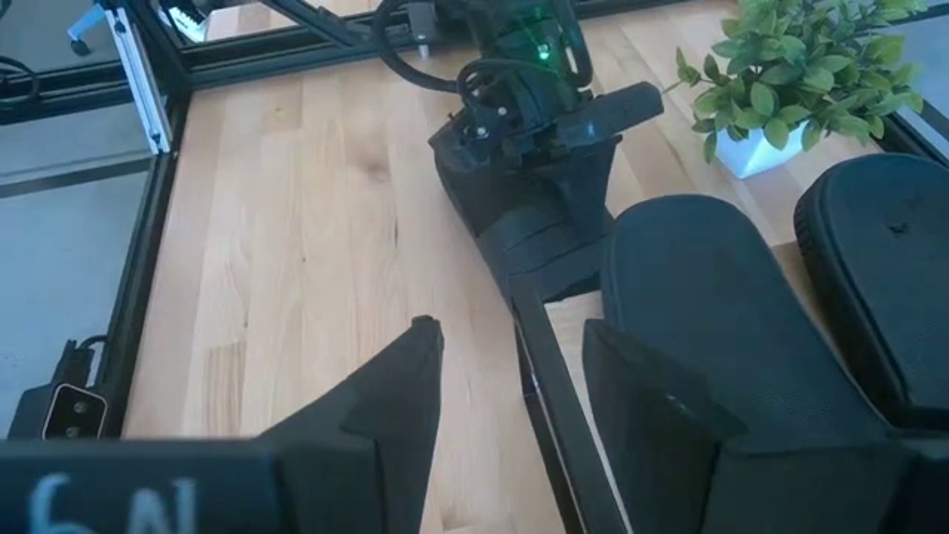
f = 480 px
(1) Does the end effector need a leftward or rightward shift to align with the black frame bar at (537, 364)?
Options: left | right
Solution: right
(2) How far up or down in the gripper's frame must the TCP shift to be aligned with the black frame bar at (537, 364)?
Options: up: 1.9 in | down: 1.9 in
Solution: down: 1.9 in
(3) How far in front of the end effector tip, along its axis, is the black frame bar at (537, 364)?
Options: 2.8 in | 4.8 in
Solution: 2.8 in
